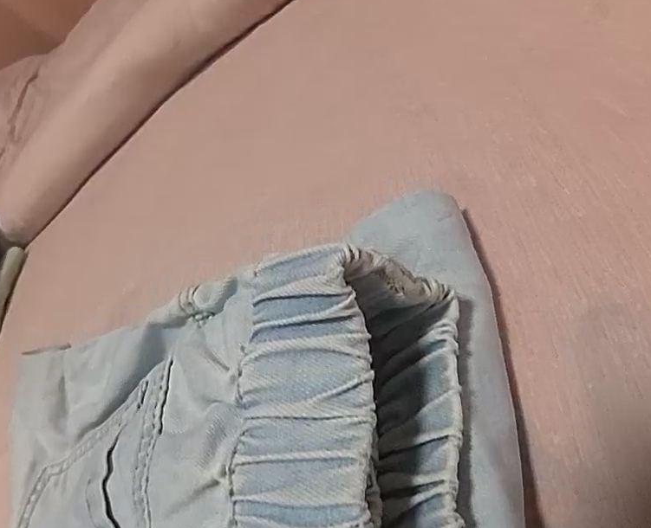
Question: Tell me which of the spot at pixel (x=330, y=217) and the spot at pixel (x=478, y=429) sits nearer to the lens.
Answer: The nearer one is the spot at pixel (x=478, y=429).

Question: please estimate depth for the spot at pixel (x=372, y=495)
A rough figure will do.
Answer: It's roughly 4 inches from the lens.

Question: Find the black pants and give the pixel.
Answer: I can't find the black pants in this picture.

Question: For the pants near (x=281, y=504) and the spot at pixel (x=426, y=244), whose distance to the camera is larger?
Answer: That's the spot at pixel (x=426, y=244).

